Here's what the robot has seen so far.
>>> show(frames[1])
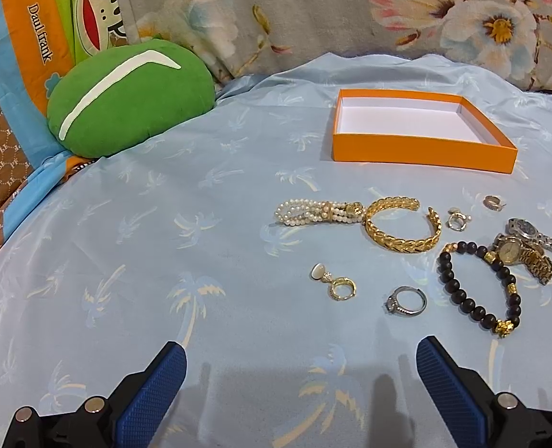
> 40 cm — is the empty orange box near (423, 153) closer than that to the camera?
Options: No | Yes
Yes
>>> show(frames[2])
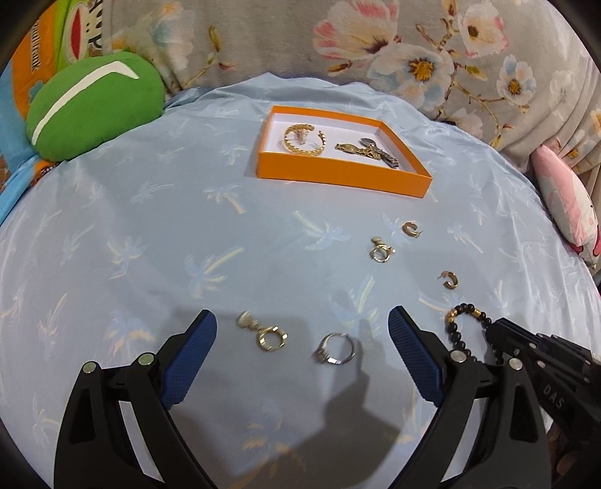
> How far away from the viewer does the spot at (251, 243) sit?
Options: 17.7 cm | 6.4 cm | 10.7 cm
17.7 cm
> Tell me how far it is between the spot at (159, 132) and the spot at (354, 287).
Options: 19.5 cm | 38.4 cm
38.4 cm
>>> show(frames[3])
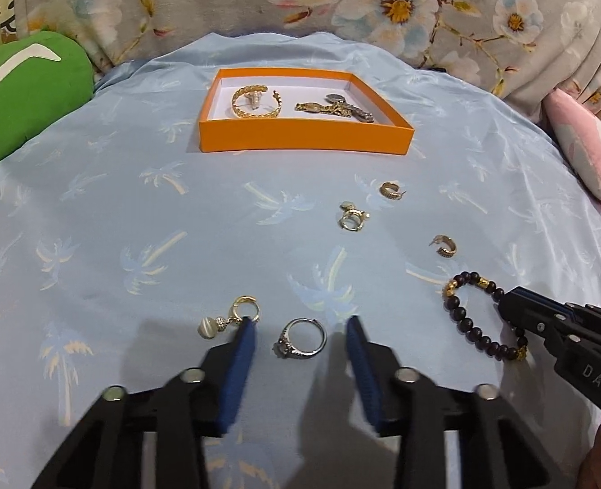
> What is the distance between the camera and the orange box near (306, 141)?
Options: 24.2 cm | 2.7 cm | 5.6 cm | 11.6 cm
24.2 cm
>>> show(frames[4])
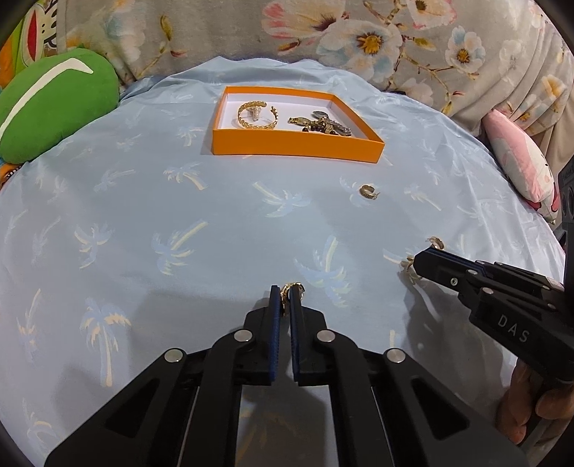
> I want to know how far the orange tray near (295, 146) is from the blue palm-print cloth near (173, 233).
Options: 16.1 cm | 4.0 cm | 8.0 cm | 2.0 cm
16.1 cm
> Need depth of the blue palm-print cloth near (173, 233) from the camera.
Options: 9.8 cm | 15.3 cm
15.3 cm
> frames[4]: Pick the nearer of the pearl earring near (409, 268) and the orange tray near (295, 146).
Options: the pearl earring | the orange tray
the pearl earring
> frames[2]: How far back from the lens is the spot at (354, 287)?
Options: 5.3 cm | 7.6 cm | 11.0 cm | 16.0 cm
16.0 cm
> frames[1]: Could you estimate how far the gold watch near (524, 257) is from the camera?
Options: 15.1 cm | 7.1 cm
15.1 cm
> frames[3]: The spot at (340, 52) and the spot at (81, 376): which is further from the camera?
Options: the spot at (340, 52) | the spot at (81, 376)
the spot at (340, 52)
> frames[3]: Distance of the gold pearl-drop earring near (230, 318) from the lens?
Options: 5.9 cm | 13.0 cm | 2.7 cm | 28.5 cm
13.0 cm
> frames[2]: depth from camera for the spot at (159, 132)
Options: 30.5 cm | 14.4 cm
30.5 cm
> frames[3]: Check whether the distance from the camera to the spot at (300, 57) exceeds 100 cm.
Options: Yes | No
No
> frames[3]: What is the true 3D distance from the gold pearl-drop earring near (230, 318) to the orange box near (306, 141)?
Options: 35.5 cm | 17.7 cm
17.7 cm
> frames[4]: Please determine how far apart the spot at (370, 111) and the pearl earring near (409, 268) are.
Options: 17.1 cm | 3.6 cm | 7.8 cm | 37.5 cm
37.5 cm
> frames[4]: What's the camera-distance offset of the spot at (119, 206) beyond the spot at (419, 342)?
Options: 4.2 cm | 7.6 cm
4.2 cm
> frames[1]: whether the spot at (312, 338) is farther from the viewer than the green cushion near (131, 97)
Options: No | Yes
No
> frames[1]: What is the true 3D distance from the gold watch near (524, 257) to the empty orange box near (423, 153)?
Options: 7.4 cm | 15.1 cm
15.1 cm
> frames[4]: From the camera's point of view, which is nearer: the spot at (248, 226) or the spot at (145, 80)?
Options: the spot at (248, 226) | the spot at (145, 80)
the spot at (248, 226)
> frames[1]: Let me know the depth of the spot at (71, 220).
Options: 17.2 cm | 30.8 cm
30.8 cm
